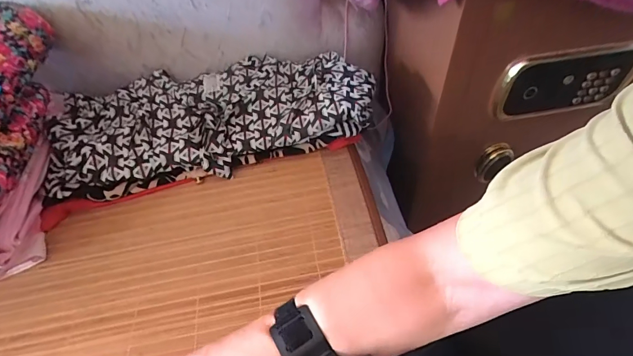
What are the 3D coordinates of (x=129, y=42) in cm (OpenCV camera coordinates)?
(-30.3, -22.0, 58.9)

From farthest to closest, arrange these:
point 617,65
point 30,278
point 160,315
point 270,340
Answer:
point 617,65, point 30,278, point 160,315, point 270,340

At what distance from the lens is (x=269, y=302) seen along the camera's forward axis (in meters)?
0.412

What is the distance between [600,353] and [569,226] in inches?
9.44

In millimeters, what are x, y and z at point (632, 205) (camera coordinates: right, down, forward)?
(163, 14, 187)

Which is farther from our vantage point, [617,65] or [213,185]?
[617,65]

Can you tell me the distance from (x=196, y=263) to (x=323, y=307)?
22.1 cm

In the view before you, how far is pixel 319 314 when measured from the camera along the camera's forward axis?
288mm

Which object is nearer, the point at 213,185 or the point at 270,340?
the point at 270,340

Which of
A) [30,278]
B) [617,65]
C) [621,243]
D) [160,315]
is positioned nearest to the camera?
[621,243]

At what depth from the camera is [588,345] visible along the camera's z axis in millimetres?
352

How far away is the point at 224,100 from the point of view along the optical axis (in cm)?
57.0

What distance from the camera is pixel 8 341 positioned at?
0.400 m

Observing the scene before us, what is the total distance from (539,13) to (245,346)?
554 mm

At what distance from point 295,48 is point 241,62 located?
0.411 ft

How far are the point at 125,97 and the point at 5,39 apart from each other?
0.158 meters

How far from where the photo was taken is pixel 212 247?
0.460 meters

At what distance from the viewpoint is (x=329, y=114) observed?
0.529 metres

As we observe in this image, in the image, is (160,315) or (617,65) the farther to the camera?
(617,65)

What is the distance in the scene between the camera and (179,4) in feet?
1.839

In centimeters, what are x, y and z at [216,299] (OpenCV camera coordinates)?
(-11.5, 14.0, 41.7)

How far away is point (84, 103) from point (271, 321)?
1.650ft

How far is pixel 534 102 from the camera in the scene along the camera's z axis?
61.5cm
